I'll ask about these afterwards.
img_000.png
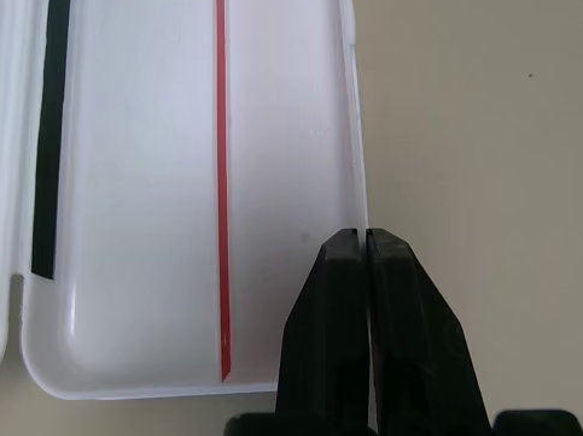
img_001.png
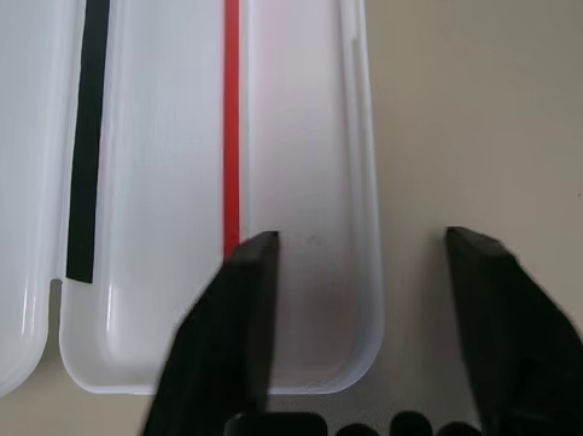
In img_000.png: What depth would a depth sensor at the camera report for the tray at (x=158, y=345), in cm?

12.9

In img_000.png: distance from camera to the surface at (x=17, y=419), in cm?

12.7

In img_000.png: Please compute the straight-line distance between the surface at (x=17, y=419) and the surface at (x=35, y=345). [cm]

1.9

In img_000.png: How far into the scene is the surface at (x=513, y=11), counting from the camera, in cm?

14.9

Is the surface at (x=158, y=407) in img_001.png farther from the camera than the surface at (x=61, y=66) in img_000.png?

no

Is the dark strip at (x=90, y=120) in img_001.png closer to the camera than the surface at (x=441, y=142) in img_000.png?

no

